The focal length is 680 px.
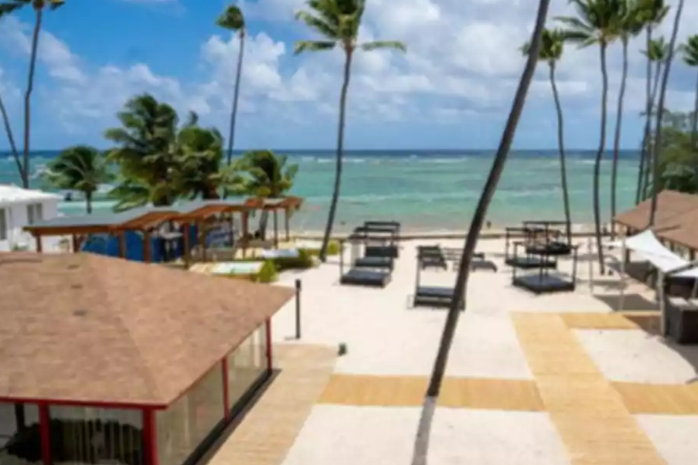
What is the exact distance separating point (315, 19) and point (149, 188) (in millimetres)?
12452

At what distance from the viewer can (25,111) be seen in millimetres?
37864

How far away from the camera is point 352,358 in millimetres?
15445

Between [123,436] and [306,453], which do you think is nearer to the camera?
[123,436]

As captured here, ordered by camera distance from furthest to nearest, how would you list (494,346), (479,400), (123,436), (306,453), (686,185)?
(686,185) → (494,346) → (479,400) → (306,453) → (123,436)

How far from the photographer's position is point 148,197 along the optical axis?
113 feet

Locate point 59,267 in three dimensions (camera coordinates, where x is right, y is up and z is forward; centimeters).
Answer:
(-489, -59, 1144)

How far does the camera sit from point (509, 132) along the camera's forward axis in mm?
10055

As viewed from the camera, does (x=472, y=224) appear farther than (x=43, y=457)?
Yes

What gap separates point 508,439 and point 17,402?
7.23 metres

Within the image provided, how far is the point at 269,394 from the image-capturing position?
42.9 ft

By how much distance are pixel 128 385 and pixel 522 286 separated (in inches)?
670

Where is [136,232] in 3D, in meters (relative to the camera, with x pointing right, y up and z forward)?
(-8.72, 0.02, 27.86)

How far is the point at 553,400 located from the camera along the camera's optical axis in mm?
12732

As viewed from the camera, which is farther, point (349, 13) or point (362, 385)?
point (349, 13)

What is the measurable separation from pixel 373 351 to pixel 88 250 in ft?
50.7

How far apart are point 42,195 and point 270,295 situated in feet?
63.8

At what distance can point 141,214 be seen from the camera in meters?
21.5

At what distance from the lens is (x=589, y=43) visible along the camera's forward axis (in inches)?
1034

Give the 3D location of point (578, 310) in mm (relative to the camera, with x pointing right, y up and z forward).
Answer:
(6711, -2269, 20270)

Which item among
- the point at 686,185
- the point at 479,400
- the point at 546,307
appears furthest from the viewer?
the point at 686,185

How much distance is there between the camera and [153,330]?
1006 centimetres

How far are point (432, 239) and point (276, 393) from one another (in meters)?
25.3
